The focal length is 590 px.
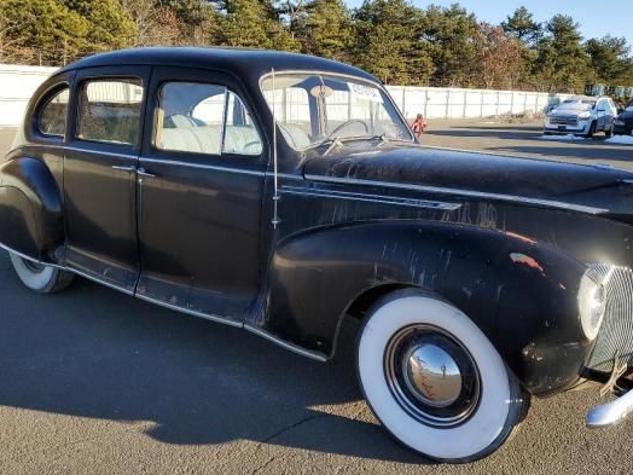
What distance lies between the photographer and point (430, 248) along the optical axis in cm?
246

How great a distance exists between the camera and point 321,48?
4185cm

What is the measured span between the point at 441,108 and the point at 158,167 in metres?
35.8

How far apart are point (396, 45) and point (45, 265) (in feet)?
147

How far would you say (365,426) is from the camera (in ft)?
9.25

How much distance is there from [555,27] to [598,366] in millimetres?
67016

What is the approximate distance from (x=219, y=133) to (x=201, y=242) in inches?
24.9

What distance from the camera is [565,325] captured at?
2193 mm

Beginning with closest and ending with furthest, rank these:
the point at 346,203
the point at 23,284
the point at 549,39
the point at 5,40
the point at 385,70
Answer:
the point at 346,203, the point at 23,284, the point at 5,40, the point at 385,70, the point at 549,39

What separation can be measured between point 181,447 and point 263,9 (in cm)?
4068

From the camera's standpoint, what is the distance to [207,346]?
3709 mm

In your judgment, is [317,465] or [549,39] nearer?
[317,465]

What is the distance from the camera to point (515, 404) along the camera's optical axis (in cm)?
235

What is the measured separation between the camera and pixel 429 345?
2543mm

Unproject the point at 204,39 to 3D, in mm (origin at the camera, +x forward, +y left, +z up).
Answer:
(35949, 6800, 12093)

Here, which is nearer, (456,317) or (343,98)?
(456,317)

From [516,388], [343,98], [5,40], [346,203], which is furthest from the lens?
[5,40]

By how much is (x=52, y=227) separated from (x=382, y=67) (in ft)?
140

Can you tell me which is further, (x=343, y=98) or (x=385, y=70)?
(x=385, y=70)

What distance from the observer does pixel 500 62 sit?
53.9 metres

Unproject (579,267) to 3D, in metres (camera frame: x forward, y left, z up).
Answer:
(2.29, -1.05, -0.12)

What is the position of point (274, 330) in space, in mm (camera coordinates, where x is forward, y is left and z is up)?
(2996, 210, -473)

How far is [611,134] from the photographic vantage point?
71.6ft
